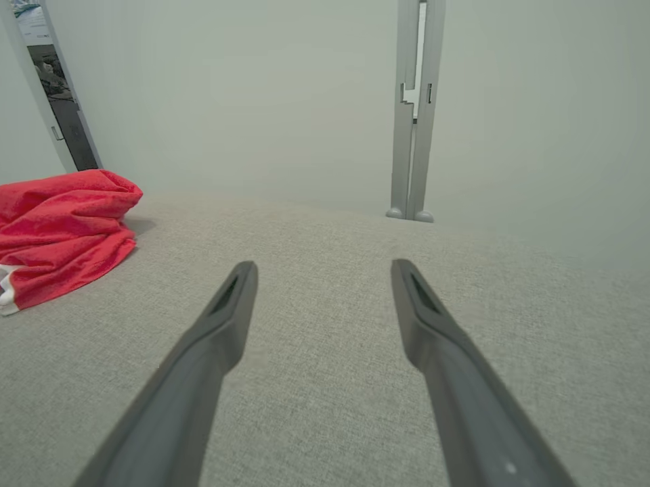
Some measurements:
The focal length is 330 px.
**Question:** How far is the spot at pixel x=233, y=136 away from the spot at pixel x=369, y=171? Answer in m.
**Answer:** Looks like 0.368 m.

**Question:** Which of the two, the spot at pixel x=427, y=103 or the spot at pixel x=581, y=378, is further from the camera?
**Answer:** The spot at pixel x=427, y=103 is further.

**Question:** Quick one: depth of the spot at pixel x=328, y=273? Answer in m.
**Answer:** Around 0.331 m.

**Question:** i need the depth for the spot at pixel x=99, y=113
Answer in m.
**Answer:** It's 1.011 m away.

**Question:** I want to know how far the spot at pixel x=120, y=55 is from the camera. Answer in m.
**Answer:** It's about 0.873 m away.

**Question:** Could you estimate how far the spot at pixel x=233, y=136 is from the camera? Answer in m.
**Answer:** It's about 0.861 m away.

